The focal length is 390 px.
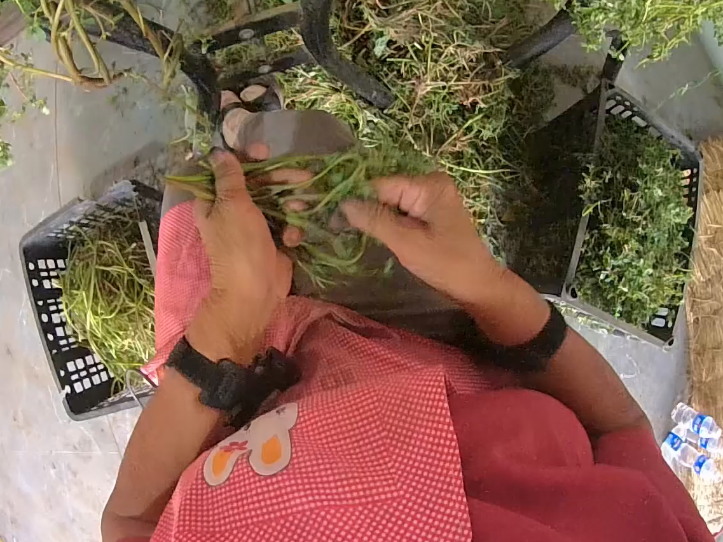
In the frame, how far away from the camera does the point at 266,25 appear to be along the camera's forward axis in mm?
488

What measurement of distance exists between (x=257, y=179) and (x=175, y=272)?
17.3 centimetres

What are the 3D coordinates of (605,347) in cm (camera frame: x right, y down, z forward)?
(72.9, 21.2, 98.1)

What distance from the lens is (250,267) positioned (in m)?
0.244

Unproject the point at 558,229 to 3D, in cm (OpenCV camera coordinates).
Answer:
(42.9, -9.3, 77.2)

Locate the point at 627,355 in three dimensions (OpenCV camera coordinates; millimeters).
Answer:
(817, 238, 970)

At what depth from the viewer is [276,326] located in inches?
13.25

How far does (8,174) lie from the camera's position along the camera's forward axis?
0.928 meters

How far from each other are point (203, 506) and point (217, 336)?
0.110 meters

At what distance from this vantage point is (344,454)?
0.636 feet

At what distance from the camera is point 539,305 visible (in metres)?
0.262

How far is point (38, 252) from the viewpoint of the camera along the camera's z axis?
2.265 feet

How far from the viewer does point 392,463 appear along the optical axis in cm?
18.8

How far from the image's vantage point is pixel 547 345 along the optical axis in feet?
0.881
